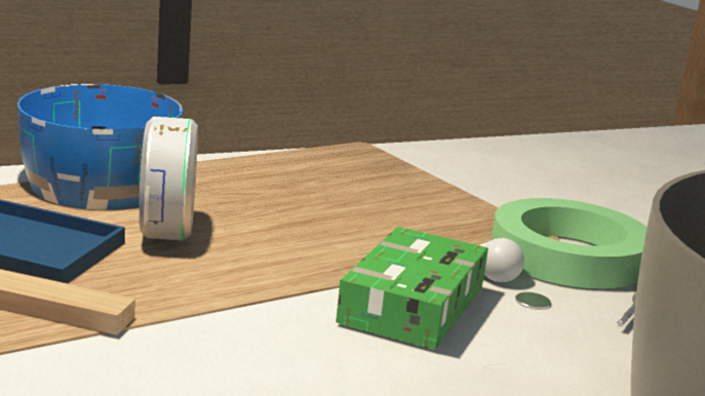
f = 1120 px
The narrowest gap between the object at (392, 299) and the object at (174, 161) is 124 millimeters.
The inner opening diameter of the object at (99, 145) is 123 millimeters.
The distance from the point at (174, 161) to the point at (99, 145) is 90 millimeters.
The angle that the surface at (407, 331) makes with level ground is 90 deg.
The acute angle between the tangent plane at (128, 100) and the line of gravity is 1 deg.
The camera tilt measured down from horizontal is 20 deg.
